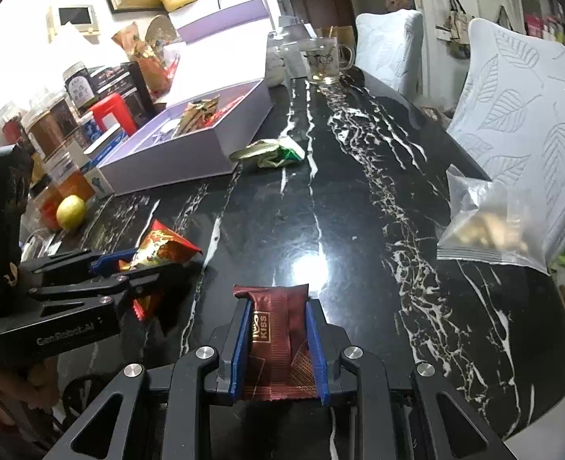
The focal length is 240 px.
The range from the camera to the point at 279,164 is 24.0 centimetres.
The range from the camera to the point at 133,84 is 42.0 centimetres.
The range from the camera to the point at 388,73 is 57.3 centimetres.
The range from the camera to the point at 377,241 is 15.4 centimetres.
